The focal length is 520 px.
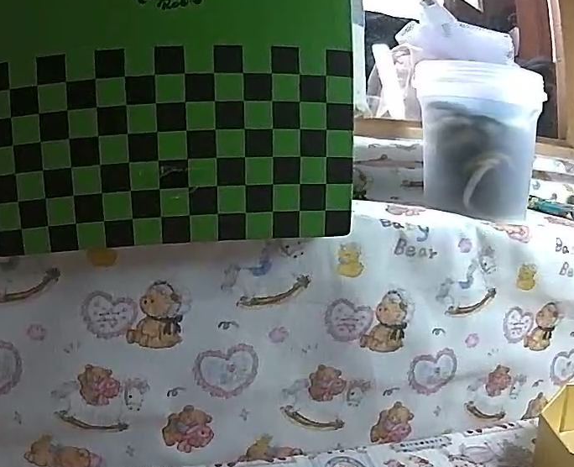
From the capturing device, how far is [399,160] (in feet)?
1.320

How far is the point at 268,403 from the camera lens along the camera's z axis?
0.289 metres

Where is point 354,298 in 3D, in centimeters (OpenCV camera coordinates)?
(3.8, 3.6, 28.7)

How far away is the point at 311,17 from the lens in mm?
231

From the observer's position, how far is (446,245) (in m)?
0.299

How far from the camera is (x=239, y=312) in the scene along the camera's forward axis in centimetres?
27.4

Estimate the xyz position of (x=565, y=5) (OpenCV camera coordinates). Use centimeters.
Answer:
(32.3, -27.2, 49.0)

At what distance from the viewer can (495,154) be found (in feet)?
1.049

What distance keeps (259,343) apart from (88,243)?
11.0 centimetres

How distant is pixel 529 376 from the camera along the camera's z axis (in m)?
0.339

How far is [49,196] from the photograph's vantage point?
21.6 cm

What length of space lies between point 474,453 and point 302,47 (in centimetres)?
26.2

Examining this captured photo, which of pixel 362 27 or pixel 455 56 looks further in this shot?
pixel 455 56

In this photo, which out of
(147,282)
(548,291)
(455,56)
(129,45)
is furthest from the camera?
(455,56)

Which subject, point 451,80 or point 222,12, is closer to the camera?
point 222,12

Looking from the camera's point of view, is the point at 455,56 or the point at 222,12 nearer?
the point at 222,12

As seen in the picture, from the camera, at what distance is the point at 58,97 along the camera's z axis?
0.208 metres

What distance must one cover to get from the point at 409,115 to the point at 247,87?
28.1 cm

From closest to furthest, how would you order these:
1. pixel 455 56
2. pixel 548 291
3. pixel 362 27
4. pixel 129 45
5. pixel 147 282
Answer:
1. pixel 129 45
2. pixel 147 282
3. pixel 362 27
4. pixel 548 291
5. pixel 455 56

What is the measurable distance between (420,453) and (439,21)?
0.430m

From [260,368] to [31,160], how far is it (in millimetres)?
166

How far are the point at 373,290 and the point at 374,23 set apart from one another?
0.375 meters

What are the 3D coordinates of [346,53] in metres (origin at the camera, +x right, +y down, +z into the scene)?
(0.030, -0.087, 0.239)
